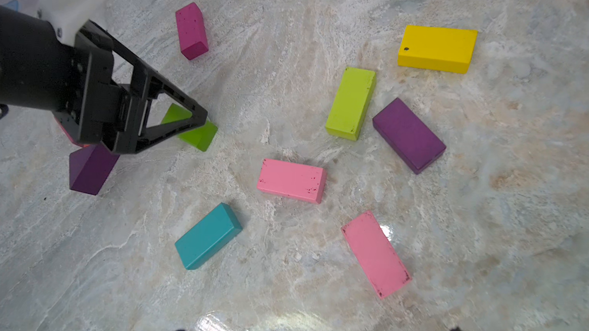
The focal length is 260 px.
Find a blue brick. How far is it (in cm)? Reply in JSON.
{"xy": [218, 227], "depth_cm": 24.6}
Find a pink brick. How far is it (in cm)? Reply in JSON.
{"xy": [371, 246], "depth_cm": 20.8}
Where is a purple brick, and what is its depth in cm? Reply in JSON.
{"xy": [410, 138], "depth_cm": 22.0}
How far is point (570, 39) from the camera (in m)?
0.219
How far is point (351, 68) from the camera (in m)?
0.248
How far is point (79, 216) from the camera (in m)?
0.311
